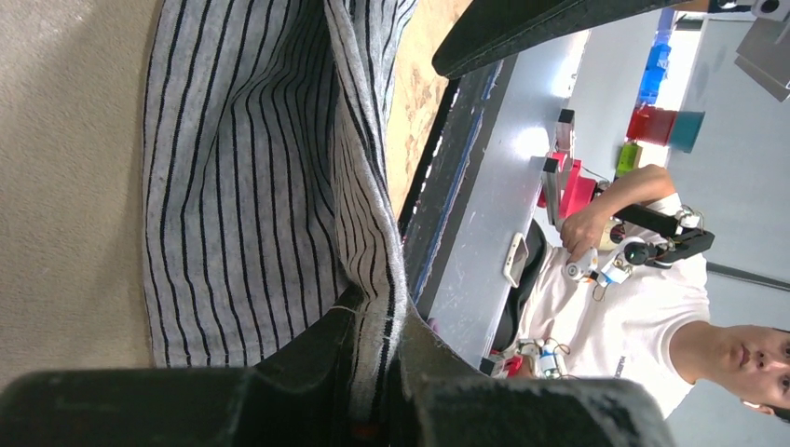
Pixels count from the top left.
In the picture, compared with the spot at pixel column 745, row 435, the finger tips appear higher.
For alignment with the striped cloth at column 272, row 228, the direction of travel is left.
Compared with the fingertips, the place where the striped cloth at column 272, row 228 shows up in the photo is higher.
